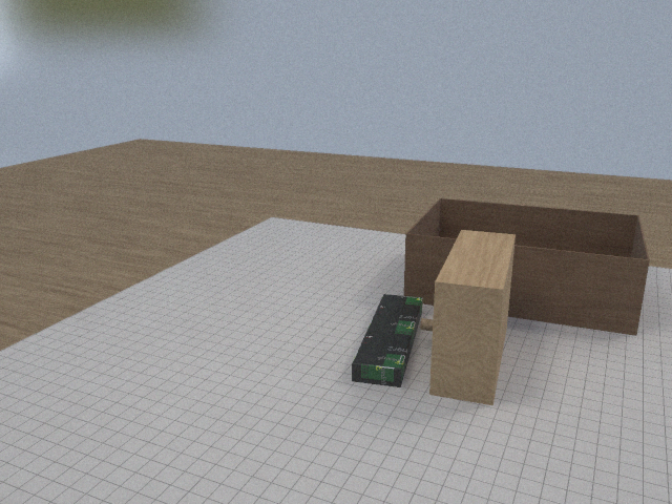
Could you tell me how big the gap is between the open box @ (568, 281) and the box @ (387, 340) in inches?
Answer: 0.9
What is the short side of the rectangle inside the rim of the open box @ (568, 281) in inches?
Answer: 6.1
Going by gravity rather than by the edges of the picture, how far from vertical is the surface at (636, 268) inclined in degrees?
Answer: 0
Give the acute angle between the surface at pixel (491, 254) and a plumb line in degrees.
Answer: 90
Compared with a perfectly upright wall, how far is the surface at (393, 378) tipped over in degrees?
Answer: 0
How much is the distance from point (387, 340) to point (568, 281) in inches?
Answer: 7.5
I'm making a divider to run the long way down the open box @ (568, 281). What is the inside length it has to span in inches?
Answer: 8.8
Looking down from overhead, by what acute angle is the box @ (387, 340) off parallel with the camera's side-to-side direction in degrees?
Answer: 76
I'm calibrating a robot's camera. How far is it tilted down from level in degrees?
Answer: 19
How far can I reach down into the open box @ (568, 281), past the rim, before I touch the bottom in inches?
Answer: 2.9
